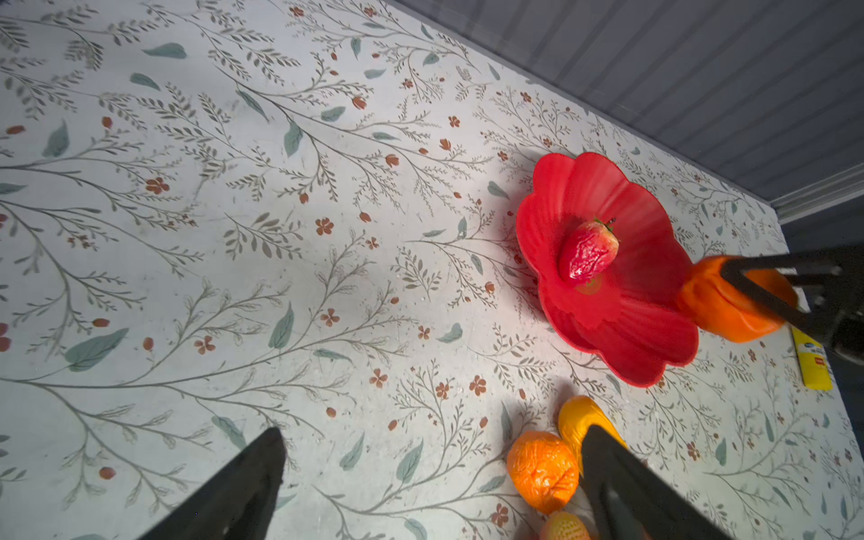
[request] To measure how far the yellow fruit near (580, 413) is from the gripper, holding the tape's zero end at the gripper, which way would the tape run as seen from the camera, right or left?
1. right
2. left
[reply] 1.
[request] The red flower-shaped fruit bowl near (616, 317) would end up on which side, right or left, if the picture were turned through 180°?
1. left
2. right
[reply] 1.
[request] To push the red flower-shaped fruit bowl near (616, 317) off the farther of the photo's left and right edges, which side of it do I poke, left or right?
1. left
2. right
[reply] 2.
